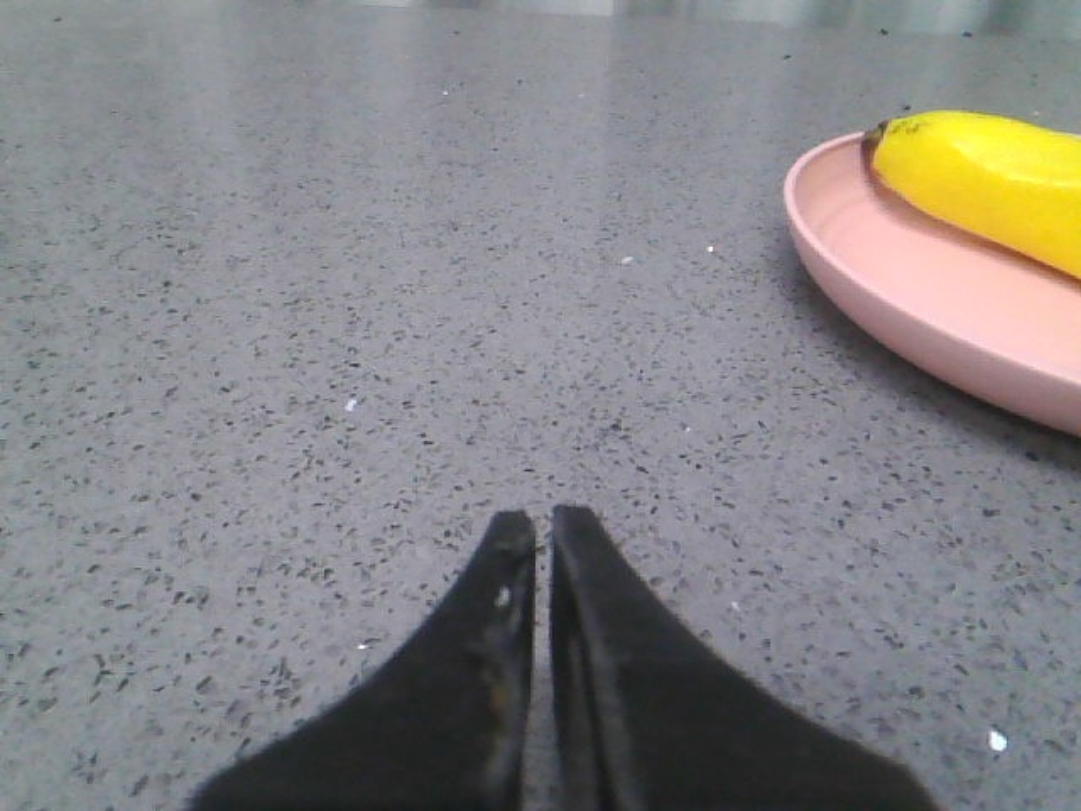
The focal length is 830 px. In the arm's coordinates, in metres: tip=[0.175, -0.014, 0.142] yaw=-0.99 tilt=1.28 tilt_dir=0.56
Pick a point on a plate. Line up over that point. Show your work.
Plate: at (912, 288)
Spot straight below the gripper: (517, 760)
Offset right in the picture: about 0.128 m
Offset up in the picture: about 0.165 m
Picture right, in the arm's axes = (cos(yaw), sin(yaw)) = (cos(-0.99), sin(-0.99)) = (0.549, -0.836)
Picture up, in the arm's axes = (-sin(yaw), cos(yaw)) = (0.836, 0.549)
Move = offset right * picture right + offset up * picture up = 0.128 * (0.549, -0.836) + 0.165 * (0.836, 0.549) = (0.208, -0.016) m
New position = tip + move = (0.175, -0.014) + (0.208, -0.016) = (0.383, -0.030) m
Distance to move = sqrt(0.208^2 + (-0.016)^2) = 0.209 m
Already lined up (within 0.02 m)? 0.209 >= 0.02, so no
